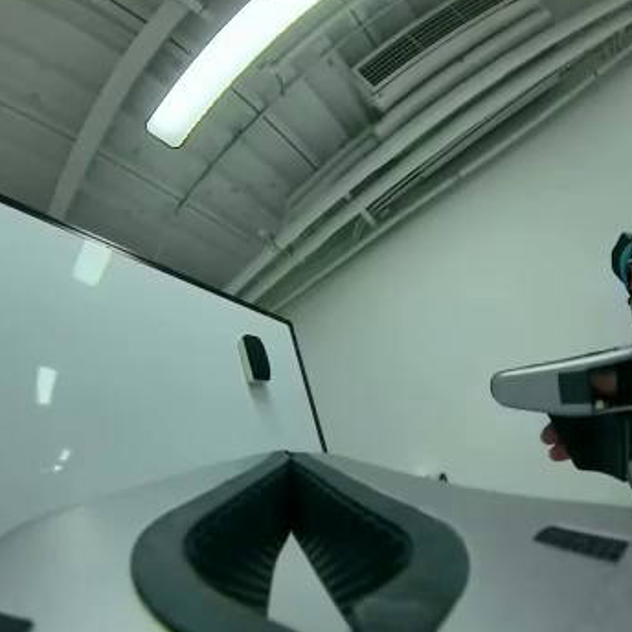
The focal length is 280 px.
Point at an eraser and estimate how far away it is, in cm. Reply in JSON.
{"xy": [256, 361], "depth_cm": 62.3}
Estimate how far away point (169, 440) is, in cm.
40.2
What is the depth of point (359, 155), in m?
1.45
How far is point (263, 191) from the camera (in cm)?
176.3
